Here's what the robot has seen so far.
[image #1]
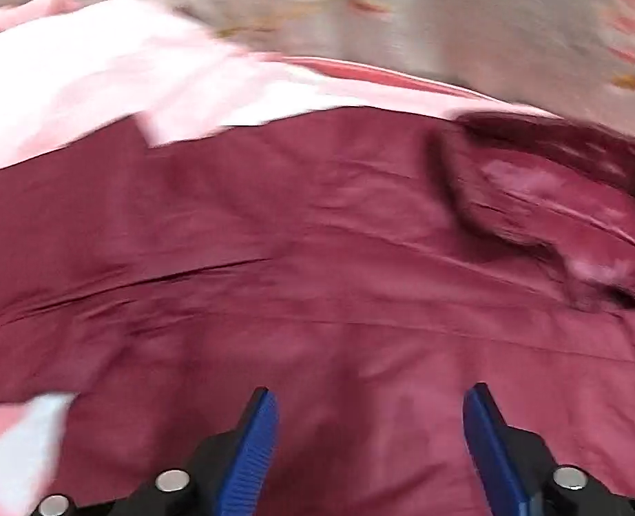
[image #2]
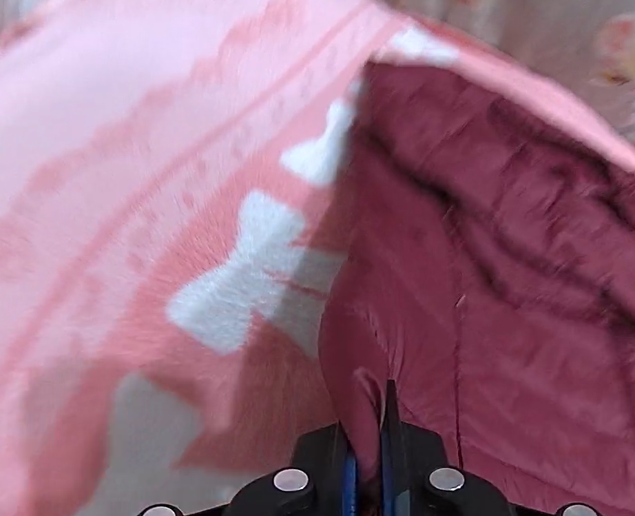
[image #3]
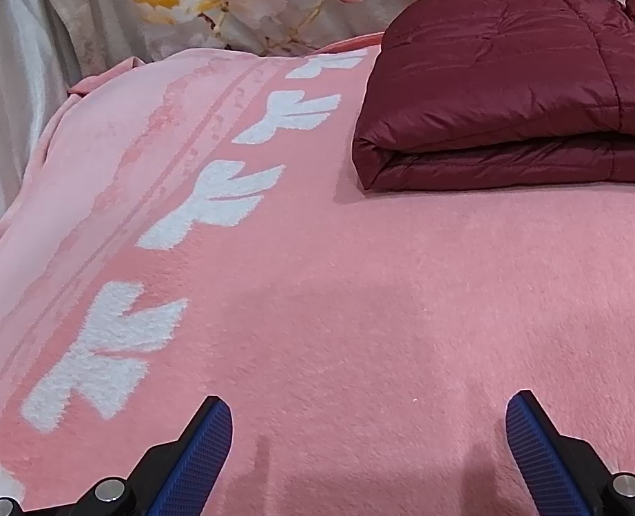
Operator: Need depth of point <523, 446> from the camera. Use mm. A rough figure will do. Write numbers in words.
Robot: Ninety-one millimetres.
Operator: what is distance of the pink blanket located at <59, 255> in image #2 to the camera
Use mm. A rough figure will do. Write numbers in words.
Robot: Two hundred eight millimetres.
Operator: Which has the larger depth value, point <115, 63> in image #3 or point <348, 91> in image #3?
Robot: Point <115, 63> in image #3.
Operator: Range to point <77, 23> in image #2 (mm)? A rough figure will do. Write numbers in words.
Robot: Three hundred twenty-five millimetres.
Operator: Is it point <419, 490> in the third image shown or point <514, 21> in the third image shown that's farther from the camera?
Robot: Point <514, 21> in the third image shown.
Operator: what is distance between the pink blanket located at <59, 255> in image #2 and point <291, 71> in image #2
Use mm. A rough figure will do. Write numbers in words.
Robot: Two hundred seventy-three millimetres.
